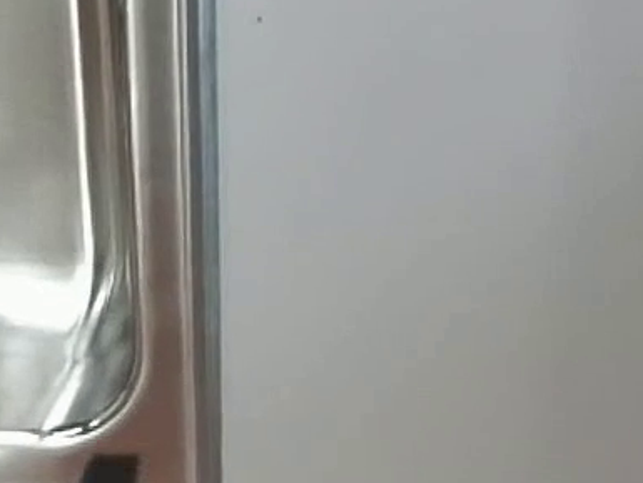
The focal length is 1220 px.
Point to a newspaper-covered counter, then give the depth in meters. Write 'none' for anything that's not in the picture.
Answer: none
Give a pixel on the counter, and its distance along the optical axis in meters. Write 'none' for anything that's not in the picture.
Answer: (x=582, y=106), 0.456 meters
